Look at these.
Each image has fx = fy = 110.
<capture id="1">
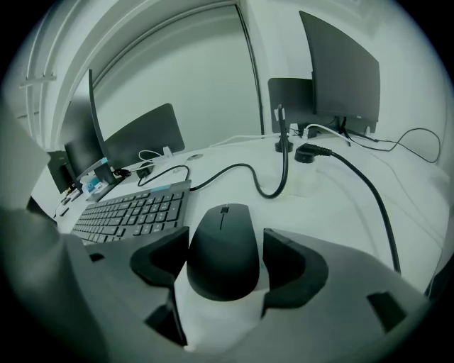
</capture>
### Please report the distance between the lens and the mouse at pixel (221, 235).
9.3 centimeters

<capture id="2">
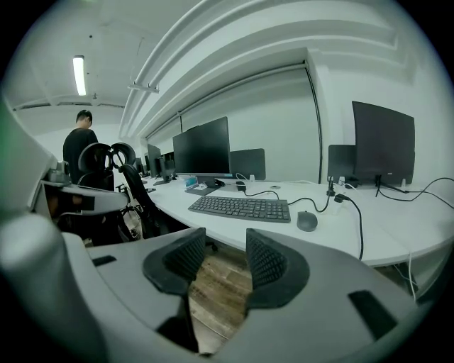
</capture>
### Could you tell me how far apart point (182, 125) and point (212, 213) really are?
162.8 centimeters

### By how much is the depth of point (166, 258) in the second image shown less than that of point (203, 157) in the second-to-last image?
32.8 centimeters

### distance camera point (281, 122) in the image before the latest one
12.3 centimeters

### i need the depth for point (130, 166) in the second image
45.1 centimeters

